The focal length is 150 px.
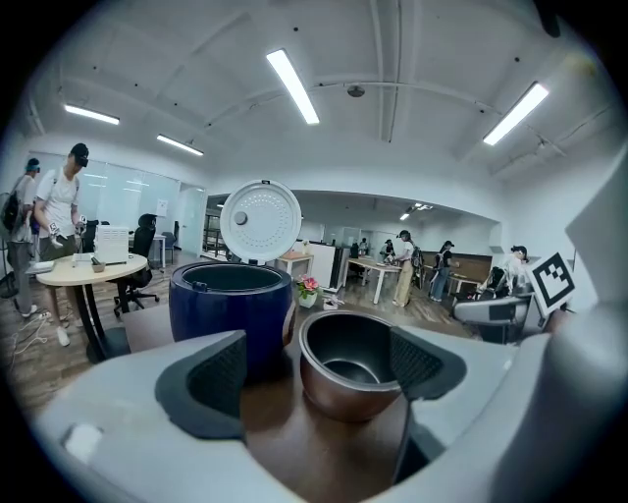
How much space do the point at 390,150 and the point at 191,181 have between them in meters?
5.251

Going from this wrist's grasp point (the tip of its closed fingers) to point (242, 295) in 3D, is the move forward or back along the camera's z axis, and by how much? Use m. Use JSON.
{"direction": "forward", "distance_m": 0.104}

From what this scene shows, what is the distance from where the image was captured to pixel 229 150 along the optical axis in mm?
3509

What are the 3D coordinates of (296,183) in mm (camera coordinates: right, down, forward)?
(-496, -1637, 3064)

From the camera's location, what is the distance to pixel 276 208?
44.8 centimetres

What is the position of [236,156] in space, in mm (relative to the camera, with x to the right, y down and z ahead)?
(-2355, -2877, 3450)

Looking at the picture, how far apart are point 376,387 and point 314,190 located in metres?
3.226

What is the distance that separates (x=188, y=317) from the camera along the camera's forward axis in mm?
189

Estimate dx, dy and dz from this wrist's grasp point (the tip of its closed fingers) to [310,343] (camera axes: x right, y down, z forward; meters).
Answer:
(-0.026, 0.125, 0.170)

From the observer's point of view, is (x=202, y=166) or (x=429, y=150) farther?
(x=202, y=166)

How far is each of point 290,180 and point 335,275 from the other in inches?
91.70

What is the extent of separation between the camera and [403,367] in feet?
0.212

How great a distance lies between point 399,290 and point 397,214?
2652mm

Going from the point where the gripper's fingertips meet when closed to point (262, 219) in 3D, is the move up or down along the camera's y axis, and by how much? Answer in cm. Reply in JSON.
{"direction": "up", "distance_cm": 17.3}

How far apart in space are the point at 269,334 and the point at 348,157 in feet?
10.931

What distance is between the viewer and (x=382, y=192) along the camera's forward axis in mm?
2570

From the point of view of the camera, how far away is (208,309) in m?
0.192

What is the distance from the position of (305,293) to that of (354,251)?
12.019 ft

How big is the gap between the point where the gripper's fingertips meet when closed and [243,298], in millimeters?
165

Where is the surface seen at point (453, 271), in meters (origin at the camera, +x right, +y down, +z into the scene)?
(3.550, 0.385, 3.110)

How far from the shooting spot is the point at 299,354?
14.06 inches

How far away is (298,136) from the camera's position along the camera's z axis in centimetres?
284.7

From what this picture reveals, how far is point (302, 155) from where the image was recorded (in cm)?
293.0

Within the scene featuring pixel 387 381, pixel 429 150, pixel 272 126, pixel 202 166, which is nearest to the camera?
pixel 387 381

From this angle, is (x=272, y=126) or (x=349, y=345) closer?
(x=349, y=345)

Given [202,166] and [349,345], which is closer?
[349,345]

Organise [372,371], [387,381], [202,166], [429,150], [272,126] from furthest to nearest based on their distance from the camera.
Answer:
1. [202,166]
2. [272,126]
3. [429,150]
4. [372,371]
5. [387,381]
